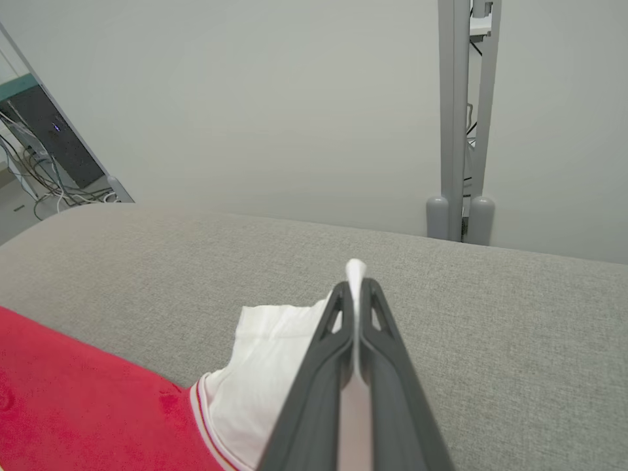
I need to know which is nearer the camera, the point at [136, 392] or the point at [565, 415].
It looks like the point at [565, 415] is nearer.
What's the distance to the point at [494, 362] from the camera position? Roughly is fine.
Close to 189 mm.
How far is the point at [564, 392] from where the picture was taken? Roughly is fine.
About 162 mm.
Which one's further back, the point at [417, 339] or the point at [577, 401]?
The point at [417, 339] is deeper.
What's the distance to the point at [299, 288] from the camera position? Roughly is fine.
Approximately 290 mm.
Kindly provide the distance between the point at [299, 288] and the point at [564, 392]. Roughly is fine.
Roughly 208 mm in a straight line.
